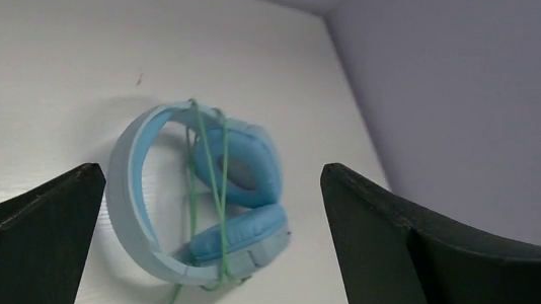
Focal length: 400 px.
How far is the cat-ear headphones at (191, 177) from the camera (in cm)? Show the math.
Physical span ≈ 17.7 cm
Endpoints: (180, 102), (209, 286)
Apparent span = √((209 - 180)² + (286 - 102)²) = 186 px
Distance from the camera = focal length × physical span / apparent span = 400 × 17.7 / 186 = 38.1 cm
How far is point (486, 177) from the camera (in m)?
0.600
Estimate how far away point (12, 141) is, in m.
0.362
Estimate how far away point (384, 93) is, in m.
0.729
